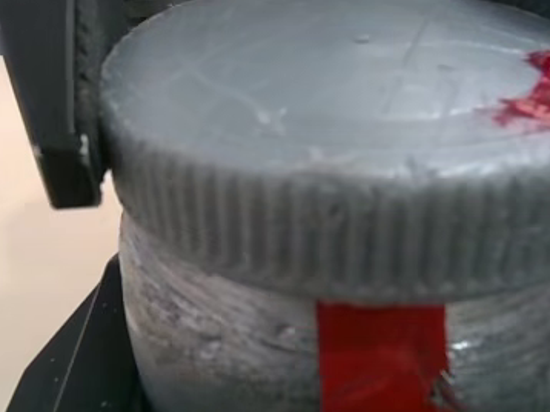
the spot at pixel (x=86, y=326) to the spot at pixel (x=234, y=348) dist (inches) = 0.9
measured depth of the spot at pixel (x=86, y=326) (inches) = 2.7
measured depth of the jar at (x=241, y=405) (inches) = 2.2
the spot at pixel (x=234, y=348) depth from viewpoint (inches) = 2.2
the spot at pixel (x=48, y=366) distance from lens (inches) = 2.5
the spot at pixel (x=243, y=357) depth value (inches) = 2.2
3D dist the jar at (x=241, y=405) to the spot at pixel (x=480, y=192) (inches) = 1.1
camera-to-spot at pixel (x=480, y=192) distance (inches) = 2.0
